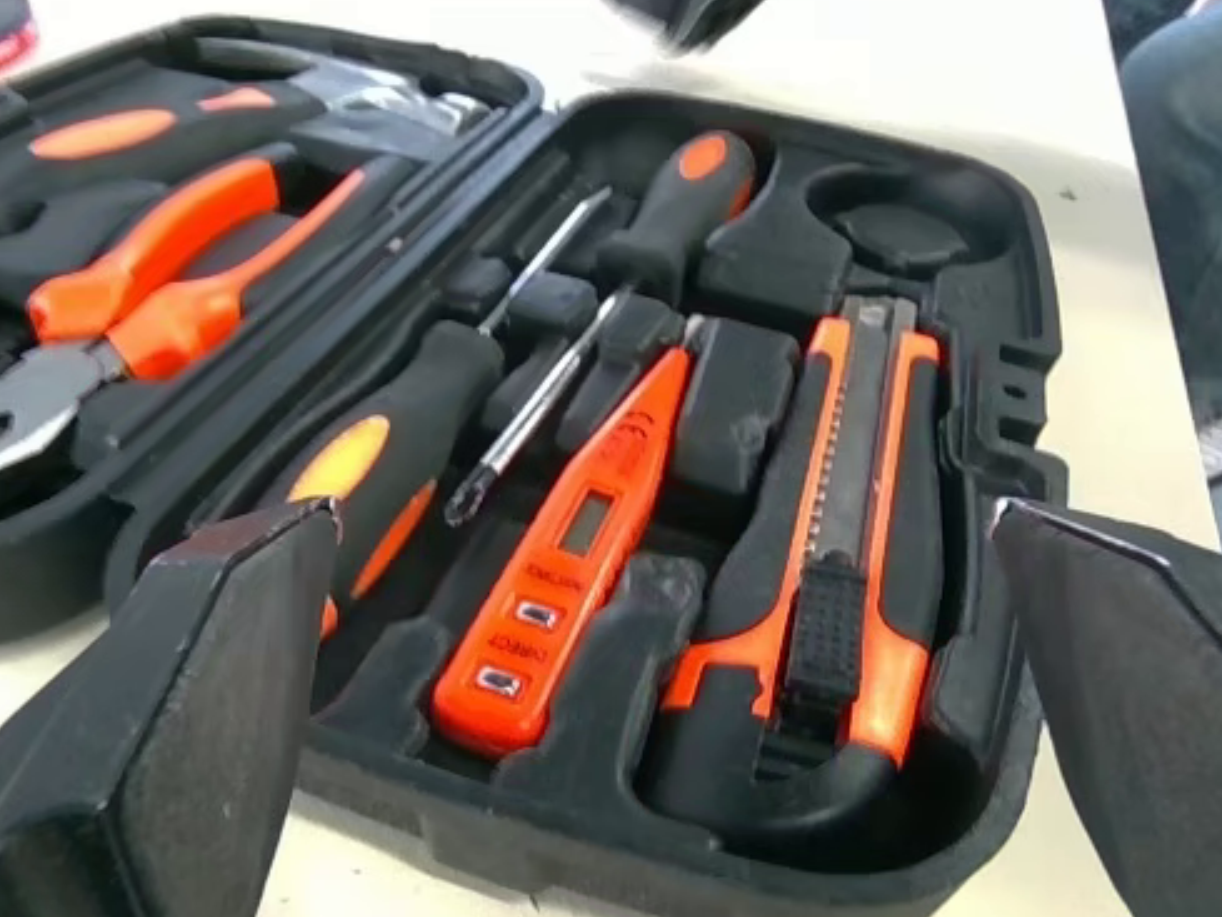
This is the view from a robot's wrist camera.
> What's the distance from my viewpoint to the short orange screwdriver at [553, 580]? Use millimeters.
166 mm
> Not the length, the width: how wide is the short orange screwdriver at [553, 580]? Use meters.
0.018 m
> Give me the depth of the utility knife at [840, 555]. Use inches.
6.8 in
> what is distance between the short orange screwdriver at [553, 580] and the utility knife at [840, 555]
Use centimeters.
5.1 cm
